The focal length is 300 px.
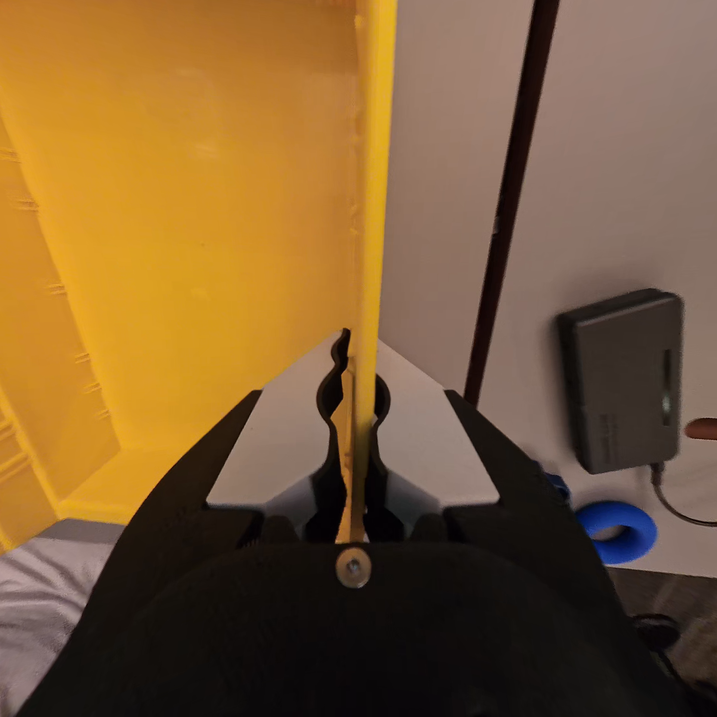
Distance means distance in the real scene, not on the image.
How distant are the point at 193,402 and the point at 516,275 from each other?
0.241 m

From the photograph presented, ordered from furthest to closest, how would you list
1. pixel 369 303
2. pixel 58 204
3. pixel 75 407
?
pixel 75 407 → pixel 58 204 → pixel 369 303

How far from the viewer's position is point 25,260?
0.172 meters

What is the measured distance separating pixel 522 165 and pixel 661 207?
7.9 centimetres

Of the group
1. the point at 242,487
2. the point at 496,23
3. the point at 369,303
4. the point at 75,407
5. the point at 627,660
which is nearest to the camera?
the point at 627,660

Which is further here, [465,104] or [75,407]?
[75,407]

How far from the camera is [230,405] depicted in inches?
8.62

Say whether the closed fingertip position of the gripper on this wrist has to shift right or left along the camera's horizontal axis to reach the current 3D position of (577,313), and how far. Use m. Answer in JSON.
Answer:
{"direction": "right", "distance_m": 0.141}

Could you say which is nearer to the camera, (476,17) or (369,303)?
(369,303)

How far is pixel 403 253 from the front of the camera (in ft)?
0.551

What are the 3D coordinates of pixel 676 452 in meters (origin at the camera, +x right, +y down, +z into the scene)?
(0.225, 0.067, 0.213)

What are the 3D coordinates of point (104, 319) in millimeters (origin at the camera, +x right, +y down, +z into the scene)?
(-169, -26, 200)

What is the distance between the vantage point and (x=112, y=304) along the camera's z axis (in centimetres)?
19.6

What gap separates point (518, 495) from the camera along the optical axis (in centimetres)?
6.5

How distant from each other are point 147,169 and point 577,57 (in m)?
0.223

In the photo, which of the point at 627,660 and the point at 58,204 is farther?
the point at 58,204

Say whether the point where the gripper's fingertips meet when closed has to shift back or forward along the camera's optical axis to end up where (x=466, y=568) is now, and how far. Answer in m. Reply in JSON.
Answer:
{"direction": "back", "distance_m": 0.103}

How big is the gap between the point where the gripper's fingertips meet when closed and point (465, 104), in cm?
11.7

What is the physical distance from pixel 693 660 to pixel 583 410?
2.357 m

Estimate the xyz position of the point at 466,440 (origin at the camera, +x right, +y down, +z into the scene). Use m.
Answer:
(0.028, 0.021, 0.078)

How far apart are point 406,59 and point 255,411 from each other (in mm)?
165

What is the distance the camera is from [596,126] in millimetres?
154

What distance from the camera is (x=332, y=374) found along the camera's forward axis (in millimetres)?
103

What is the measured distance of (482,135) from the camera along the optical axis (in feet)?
0.467

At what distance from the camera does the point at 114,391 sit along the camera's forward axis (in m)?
0.220

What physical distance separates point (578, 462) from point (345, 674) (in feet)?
0.934

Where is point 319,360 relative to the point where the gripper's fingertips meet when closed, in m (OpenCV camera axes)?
(-0.013, 0.014, -0.044)
